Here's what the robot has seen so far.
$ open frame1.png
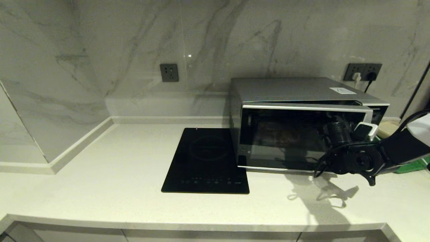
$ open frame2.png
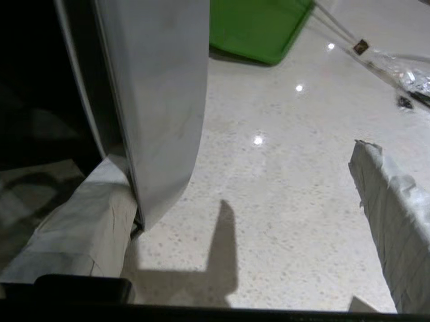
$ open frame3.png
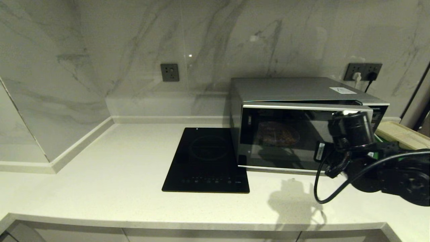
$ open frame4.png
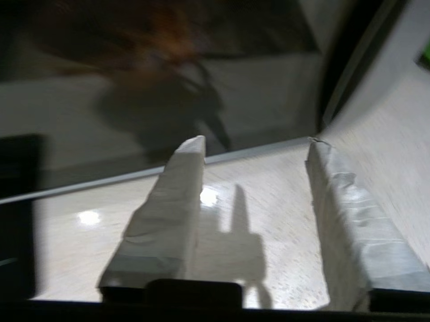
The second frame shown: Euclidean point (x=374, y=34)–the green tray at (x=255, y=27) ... 21.5 cm
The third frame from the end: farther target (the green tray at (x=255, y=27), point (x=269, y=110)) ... the green tray at (x=255, y=27)
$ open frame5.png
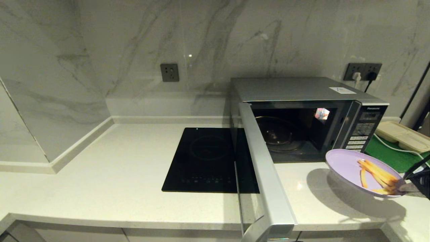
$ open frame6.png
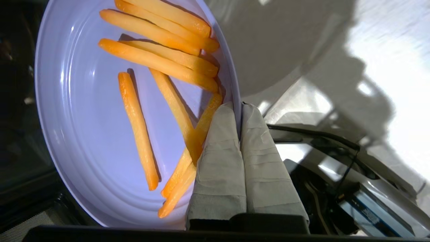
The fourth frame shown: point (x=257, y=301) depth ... 27.8 cm
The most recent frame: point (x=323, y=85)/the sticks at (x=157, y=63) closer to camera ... the sticks at (x=157, y=63)
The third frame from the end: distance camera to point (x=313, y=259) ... 29.5 cm
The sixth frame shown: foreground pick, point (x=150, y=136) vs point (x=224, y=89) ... point (x=224, y=89)
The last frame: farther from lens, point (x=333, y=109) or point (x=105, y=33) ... point (x=333, y=109)
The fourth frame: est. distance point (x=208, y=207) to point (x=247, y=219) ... 4.4 cm
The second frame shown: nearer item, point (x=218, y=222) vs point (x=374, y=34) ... point (x=218, y=222)
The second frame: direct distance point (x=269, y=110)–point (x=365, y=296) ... 21.0 cm
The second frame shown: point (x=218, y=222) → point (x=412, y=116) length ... 31.5 cm
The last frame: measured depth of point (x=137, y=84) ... 17.1 cm
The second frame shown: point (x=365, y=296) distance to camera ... 23.6 cm
